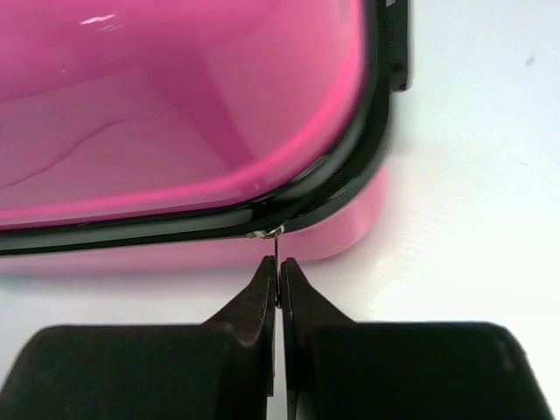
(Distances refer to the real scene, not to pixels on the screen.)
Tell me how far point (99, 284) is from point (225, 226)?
0.209m

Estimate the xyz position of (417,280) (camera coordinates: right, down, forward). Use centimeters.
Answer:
(8.6, 4.3, 22.4)

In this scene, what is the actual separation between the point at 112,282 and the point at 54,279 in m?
0.069

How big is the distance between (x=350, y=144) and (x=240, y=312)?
0.301 feet

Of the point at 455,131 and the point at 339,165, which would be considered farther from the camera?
the point at 455,131

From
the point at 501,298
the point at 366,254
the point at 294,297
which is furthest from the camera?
the point at 366,254

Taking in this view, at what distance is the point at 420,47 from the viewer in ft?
0.954

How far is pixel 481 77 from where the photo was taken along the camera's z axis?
26.2 cm

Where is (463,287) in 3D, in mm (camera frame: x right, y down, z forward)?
(111, 46, 214)

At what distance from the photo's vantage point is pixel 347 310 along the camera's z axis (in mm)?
230

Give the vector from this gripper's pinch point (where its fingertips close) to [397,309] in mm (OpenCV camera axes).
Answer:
(74, 39, 72)

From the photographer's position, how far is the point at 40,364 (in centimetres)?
3.2

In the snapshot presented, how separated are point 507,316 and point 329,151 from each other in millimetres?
151

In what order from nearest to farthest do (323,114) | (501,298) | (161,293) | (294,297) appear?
(294,297), (323,114), (501,298), (161,293)

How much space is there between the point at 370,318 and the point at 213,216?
0.129m

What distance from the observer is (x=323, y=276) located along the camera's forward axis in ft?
0.801

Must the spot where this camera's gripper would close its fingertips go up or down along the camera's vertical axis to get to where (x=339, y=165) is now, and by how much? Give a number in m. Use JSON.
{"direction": "up", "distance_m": 0.043}

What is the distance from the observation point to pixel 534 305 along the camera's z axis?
198 mm

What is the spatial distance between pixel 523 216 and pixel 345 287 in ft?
0.404

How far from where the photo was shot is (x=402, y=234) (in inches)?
9.36

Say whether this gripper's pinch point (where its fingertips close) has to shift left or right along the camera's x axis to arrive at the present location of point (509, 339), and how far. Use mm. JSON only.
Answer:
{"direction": "right", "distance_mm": 25}

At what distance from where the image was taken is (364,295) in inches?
9.07

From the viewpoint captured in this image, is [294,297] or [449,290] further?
[449,290]

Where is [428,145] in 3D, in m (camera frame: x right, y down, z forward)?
(0.105, -0.051, 0.253)

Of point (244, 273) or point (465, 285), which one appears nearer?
point (465, 285)

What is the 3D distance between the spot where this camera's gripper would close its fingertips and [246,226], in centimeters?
2.2

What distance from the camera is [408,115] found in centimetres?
26.9
